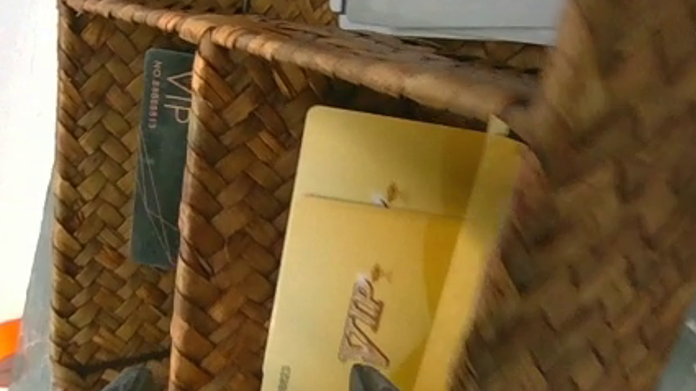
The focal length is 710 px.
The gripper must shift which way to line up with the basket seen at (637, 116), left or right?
Right
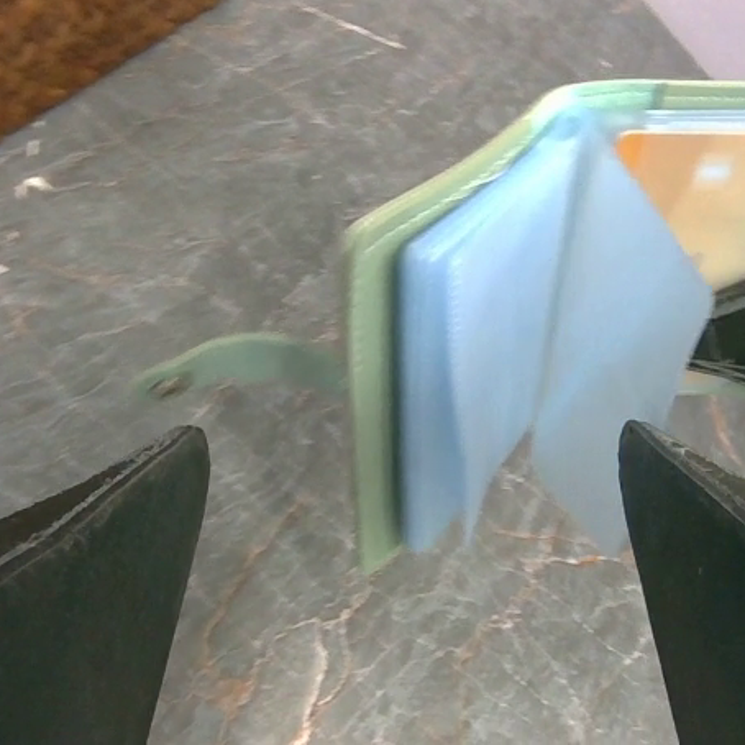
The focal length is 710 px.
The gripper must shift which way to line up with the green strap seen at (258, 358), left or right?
Left
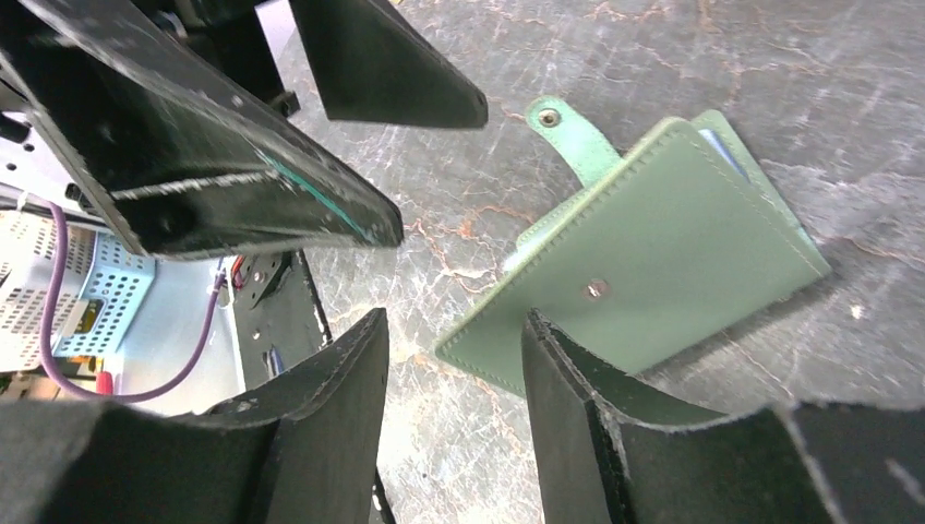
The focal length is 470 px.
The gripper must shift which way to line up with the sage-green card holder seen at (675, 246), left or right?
Right
